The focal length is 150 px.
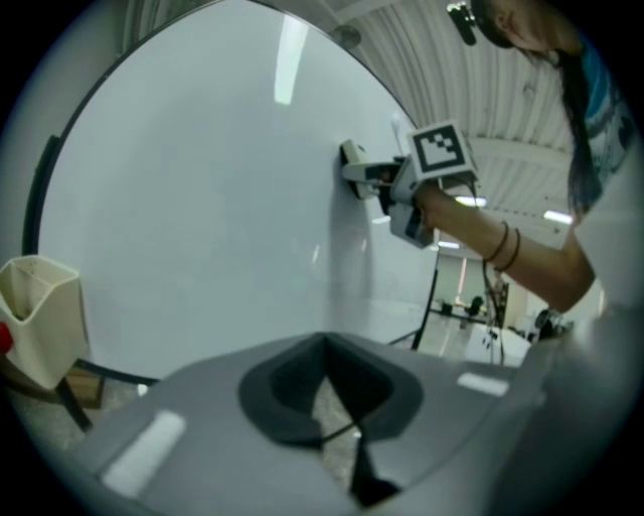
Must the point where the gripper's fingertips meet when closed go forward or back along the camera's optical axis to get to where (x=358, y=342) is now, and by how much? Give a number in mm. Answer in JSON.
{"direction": "back", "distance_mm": 21}

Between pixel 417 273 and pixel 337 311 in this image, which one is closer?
pixel 337 311

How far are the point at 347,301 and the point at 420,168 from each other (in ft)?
0.87

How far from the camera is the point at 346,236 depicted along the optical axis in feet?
0.96

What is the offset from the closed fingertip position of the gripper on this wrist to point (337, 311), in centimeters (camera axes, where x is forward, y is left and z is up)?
(18.9, -2.1, -5.6)

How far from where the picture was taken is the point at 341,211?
279 mm

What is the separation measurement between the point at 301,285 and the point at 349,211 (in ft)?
0.56

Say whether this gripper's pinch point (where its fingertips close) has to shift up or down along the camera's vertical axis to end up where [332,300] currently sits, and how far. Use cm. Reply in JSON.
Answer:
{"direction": "down", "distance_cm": 2.9}

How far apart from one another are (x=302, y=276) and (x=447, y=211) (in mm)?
233

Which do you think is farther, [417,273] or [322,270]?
[417,273]

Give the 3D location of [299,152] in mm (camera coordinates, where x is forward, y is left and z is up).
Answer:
(218, 39, 174)

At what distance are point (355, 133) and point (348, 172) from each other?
0.15 metres

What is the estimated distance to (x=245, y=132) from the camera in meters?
0.17

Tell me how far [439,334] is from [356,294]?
4.89 meters

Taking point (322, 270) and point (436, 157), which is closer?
point (436, 157)

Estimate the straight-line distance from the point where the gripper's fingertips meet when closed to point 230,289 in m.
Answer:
0.15

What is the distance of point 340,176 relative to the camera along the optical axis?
270 millimetres

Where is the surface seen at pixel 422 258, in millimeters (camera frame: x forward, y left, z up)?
(543, -393, 0)

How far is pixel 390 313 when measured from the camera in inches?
17.12

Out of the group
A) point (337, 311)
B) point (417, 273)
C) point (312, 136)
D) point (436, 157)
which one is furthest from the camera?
point (417, 273)

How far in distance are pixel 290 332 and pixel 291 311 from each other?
0.124 feet

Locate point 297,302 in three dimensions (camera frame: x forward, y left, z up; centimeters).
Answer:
(24.5, 4.3, -7.4)

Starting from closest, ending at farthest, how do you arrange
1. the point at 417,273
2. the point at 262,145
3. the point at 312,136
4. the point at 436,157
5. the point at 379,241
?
the point at 436,157
the point at 262,145
the point at 312,136
the point at 379,241
the point at 417,273

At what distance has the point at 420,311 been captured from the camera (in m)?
0.62

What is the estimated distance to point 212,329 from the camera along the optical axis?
0.17m

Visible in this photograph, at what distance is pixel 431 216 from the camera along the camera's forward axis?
0.18 metres

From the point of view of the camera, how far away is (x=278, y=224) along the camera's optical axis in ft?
0.70
